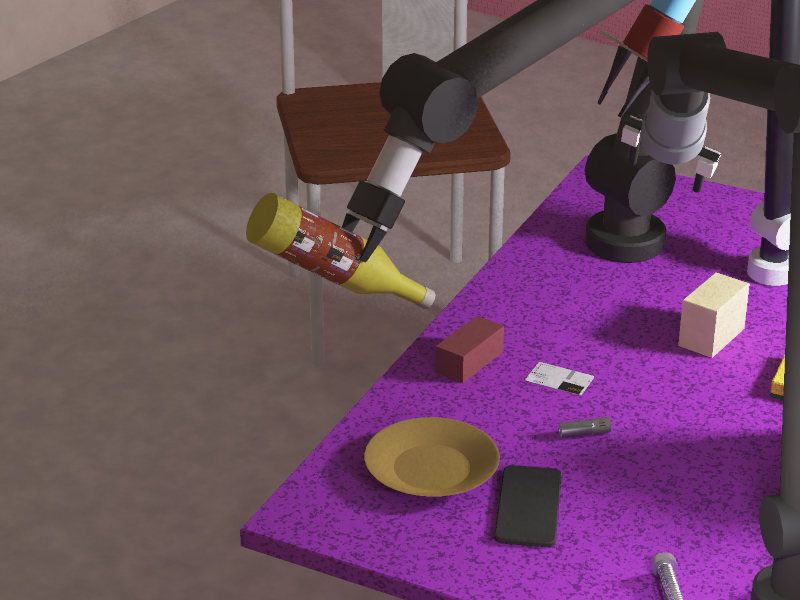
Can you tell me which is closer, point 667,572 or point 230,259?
point 667,572

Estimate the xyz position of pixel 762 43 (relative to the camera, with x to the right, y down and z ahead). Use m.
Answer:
(1.014, -0.717, 5.019)

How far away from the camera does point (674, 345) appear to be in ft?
8.64

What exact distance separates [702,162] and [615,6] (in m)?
0.40

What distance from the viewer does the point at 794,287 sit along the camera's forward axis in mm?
1951

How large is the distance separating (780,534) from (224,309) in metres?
2.16

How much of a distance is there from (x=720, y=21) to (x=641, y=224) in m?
2.38

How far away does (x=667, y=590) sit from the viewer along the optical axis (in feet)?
6.98

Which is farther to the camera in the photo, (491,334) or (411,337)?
(411,337)

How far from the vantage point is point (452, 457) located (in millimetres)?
2386

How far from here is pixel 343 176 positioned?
3.59m

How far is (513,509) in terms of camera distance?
228.3cm

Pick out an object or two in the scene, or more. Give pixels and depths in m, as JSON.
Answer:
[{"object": "card", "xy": [559, 378], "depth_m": 2.557}, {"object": "plate", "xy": [432, 456], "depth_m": 2.388}]

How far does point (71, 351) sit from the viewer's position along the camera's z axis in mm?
3862

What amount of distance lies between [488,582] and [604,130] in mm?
2791

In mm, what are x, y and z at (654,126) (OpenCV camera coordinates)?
(321, -219, 2267)

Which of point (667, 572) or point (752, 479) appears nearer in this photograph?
point (667, 572)

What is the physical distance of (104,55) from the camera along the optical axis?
5.25 meters
